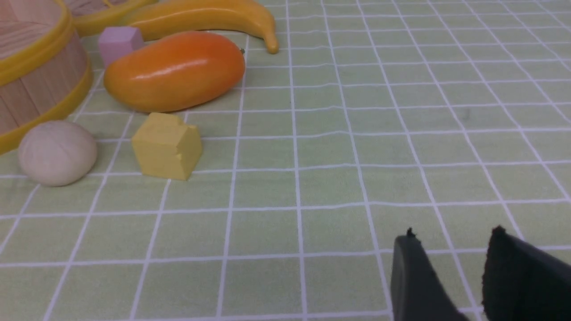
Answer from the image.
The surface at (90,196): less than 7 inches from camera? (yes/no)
no
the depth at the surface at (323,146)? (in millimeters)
333 millimeters from the camera.
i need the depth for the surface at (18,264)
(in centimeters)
Somewhere near 25.5 centimeters.
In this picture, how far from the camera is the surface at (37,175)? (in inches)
It's 11.4 inches away.
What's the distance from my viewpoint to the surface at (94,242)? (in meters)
I'd estimate 0.266 meters.
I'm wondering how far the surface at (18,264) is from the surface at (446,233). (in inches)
I'd say 10.8 inches.
